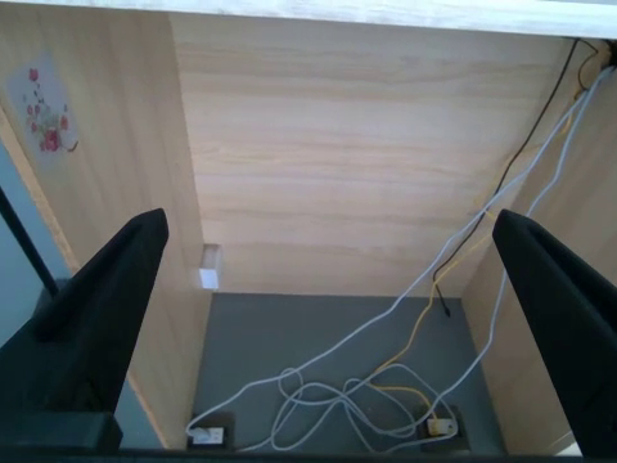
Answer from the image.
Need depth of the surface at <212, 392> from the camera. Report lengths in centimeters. 101.7 centimeters
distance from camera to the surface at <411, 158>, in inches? 36.0 inches
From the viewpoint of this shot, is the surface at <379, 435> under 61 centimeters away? no
